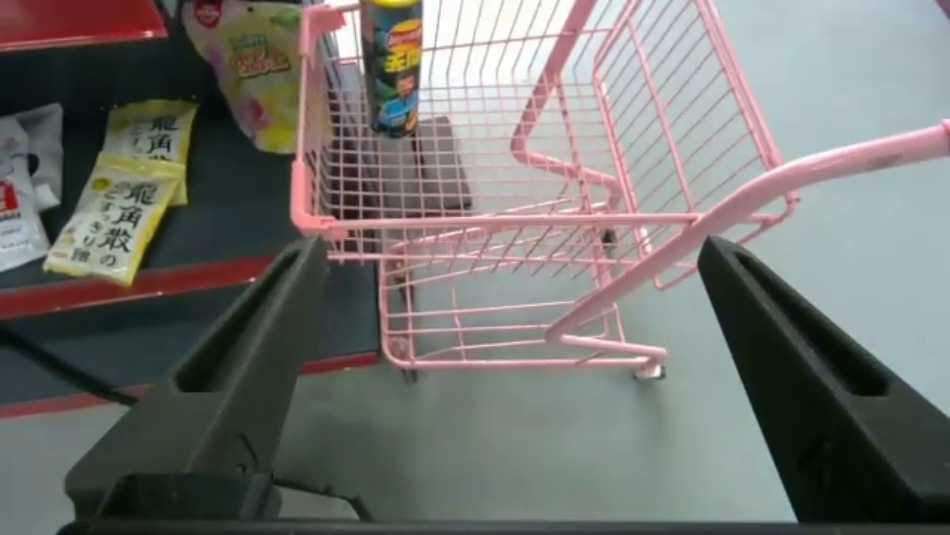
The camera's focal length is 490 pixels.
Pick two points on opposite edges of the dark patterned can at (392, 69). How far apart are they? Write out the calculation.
Physical size ≈ 6.1 cm
Edge pixels: (364, 69), (419, 69)
Apparent size = 419 − 364 = 55 px
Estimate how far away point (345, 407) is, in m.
1.09
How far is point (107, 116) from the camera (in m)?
0.75
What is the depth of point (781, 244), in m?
1.31
